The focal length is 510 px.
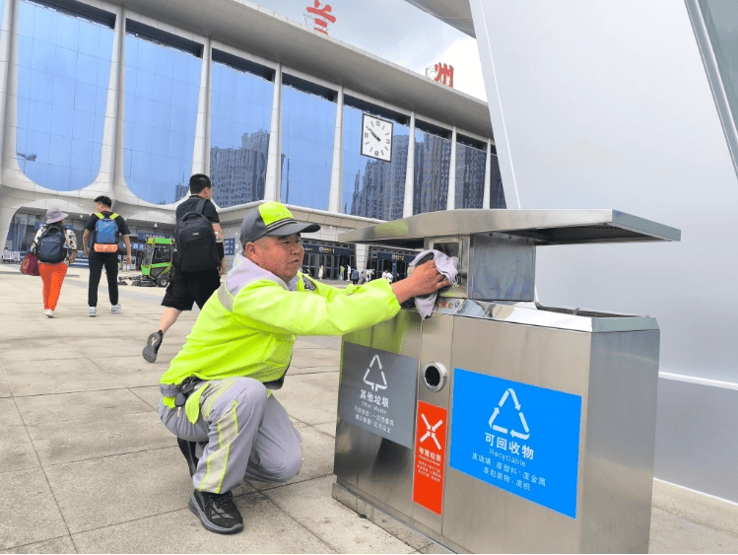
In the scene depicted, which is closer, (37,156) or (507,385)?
(507,385)

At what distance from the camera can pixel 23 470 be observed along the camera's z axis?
2.31m

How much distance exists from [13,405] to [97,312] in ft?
19.1

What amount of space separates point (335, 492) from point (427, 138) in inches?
1773

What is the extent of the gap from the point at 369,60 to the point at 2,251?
27.2 m

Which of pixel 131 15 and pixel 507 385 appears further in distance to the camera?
pixel 131 15

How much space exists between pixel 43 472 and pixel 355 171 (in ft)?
129

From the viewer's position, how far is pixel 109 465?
243 cm

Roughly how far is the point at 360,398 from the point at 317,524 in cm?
51

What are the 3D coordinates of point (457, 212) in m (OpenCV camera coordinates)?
(0.32, -0.23, 1.82)

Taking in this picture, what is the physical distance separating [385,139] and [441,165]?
1158 centimetres

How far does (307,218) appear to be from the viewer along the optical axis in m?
35.2

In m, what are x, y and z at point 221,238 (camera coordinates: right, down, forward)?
(-1.38, -0.37, 4.73)

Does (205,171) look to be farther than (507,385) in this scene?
Yes

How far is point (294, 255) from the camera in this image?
2078 millimetres

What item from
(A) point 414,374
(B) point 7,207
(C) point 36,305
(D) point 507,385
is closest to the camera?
(D) point 507,385

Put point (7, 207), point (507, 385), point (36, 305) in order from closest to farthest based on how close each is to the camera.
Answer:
1. point (507, 385)
2. point (36, 305)
3. point (7, 207)

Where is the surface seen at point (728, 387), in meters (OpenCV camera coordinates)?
(1.72, 0.53, 2.43)

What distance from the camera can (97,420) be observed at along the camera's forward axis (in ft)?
10.1

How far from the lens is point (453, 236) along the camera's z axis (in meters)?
1.90

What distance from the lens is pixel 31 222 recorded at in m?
33.9

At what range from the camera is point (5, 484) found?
7.07 feet

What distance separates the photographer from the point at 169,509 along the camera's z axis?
2.04 m
